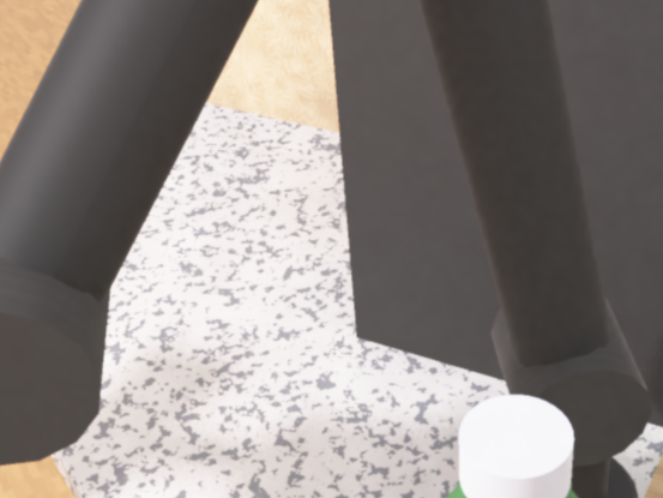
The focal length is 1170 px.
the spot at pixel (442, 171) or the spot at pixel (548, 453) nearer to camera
The spot at pixel (548, 453).

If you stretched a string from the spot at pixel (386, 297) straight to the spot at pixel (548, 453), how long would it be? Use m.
Approximately 0.476 meters.

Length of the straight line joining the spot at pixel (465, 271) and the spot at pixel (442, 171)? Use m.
Approximately 0.073 meters.

